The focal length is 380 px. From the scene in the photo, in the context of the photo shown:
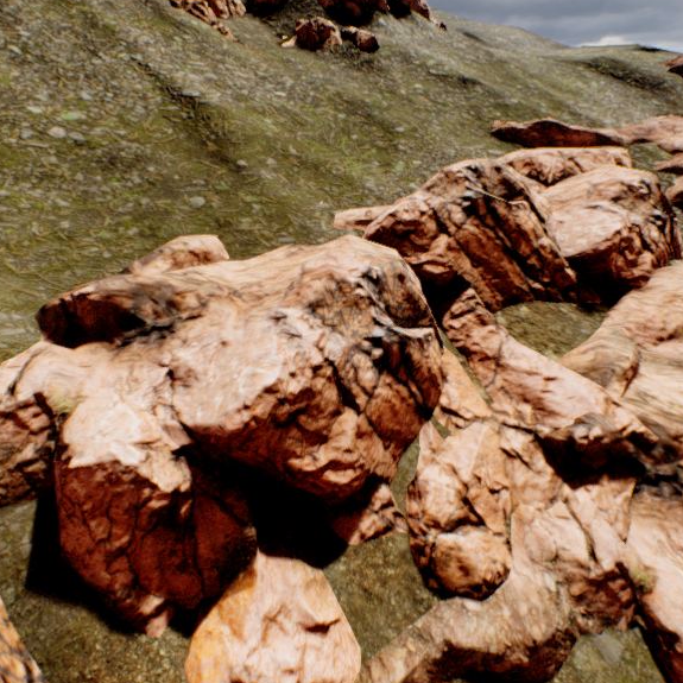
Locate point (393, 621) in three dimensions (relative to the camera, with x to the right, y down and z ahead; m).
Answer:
(2.18, 11.57, 16.09)

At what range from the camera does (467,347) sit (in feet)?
83.0

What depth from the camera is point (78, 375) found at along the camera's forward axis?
18.6m

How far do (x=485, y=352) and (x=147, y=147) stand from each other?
107 ft

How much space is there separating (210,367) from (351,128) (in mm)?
36506

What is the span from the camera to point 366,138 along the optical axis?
139 ft

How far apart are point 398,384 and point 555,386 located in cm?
1025

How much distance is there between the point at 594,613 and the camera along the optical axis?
1667cm

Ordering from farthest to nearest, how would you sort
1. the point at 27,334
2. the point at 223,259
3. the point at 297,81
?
1. the point at 297,81
2. the point at 223,259
3. the point at 27,334

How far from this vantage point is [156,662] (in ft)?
46.7

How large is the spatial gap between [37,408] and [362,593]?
15.9 m

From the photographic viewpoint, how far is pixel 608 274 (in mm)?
30104

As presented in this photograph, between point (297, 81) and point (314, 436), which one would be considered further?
point (297, 81)

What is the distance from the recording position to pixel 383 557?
1744 cm

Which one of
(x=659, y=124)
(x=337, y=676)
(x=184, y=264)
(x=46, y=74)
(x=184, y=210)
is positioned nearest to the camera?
(x=337, y=676)

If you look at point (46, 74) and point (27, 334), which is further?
point (46, 74)

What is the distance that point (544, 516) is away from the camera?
1875 centimetres

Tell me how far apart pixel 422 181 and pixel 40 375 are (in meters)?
35.1

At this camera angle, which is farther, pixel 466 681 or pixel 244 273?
pixel 244 273

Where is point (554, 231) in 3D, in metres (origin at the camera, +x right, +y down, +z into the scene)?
(19.05, -9.94, 33.14)

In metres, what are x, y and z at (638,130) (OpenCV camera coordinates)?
(41.99, -29.96, 51.49)

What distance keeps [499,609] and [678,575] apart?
8.52 m

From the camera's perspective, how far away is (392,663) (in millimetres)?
14873
